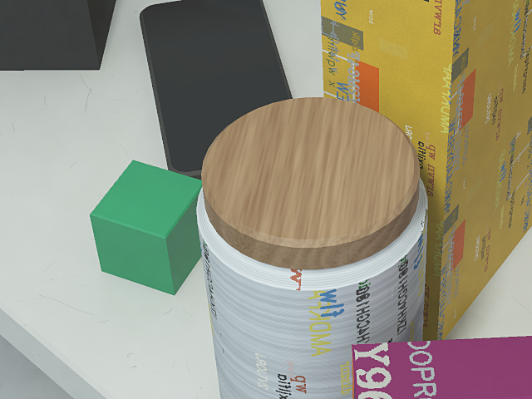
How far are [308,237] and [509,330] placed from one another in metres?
0.173

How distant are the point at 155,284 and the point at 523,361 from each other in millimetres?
212

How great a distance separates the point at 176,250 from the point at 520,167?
0.158 meters

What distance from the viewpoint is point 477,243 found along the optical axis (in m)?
0.577

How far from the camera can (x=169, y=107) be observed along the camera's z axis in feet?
2.302

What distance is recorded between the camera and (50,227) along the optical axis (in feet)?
2.148

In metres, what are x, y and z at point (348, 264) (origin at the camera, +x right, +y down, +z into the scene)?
(0.029, 0.023, 0.465)

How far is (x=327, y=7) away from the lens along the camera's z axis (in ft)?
1.623

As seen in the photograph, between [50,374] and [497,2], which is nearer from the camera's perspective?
[497,2]

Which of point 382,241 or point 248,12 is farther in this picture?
point 248,12

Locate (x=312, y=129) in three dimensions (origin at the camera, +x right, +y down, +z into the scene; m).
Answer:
(0.017, -0.026, 0.494)

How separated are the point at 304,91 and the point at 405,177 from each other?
252 mm

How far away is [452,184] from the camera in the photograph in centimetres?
52.2

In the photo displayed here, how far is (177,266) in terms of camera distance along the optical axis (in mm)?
611

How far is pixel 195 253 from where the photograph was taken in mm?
626

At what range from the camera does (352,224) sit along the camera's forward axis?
0.457 meters

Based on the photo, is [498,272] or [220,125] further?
[220,125]

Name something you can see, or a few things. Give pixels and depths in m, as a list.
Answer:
- phone [208, 71]: 0.721 m
- jar [309, 245]: 0.453 m
